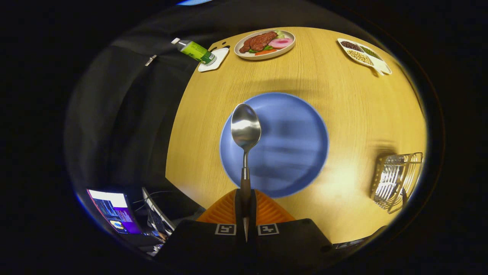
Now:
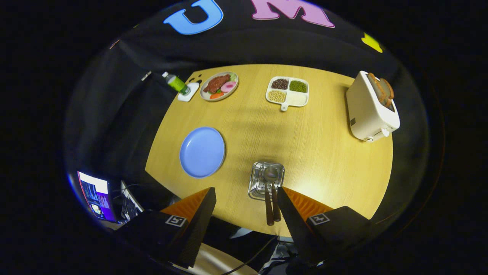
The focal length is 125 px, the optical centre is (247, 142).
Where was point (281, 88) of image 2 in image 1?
[357, 50]
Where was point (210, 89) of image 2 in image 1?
[251, 47]
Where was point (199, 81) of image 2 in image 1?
[228, 46]
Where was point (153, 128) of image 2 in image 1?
[170, 118]
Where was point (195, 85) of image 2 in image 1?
[222, 51]
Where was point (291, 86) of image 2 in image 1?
[365, 51]
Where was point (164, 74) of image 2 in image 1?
[175, 40]
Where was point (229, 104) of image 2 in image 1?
[295, 60]
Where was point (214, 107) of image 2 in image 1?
[269, 67]
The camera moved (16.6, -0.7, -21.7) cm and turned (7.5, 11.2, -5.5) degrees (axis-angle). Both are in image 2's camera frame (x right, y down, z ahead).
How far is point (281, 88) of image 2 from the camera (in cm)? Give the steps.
Match in image 1: (357, 50)
Lens distortion: too large to triangulate
Depth by eye ≈ 42.5 cm
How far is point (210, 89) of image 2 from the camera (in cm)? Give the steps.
Match in image 1: (251, 47)
Lens distortion: too large to triangulate
Depth by eye ≈ 53.8 cm
